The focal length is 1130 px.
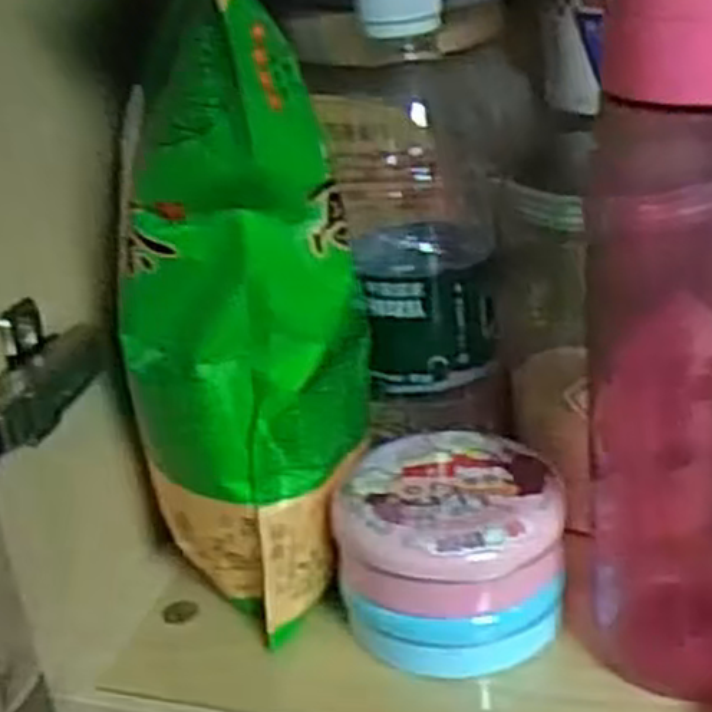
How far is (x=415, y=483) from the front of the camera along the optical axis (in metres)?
0.414

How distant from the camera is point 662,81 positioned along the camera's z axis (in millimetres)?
304

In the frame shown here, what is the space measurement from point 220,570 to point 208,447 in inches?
2.35

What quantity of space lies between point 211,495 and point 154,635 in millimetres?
98

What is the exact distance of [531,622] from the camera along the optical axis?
0.412 metres

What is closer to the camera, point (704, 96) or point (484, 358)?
point (704, 96)

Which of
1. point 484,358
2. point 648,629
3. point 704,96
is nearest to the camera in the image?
point 704,96

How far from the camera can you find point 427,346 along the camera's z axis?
1.529 ft

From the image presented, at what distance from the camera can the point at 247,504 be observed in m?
0.407

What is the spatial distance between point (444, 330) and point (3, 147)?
18.7 centimetres

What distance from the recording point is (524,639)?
413 mm

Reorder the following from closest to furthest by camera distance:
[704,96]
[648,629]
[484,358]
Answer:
[704,96] < [648,629] < [484,358]

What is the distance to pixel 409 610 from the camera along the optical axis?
16.08 inches

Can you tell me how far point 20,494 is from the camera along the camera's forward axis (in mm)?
405

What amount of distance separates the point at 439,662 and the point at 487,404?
0.122 m

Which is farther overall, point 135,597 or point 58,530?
point 135,597

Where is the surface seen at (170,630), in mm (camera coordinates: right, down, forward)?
(-80, 118, 486)

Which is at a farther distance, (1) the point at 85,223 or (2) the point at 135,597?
(2) the point at 135,597

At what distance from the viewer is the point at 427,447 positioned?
0.437 meters

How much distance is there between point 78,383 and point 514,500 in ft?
0.519

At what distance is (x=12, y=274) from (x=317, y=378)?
0.113 m

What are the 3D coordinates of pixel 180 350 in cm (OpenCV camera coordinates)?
(-6.2, -0.2, 39.6)

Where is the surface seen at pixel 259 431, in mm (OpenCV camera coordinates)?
(-34, 27, 401)
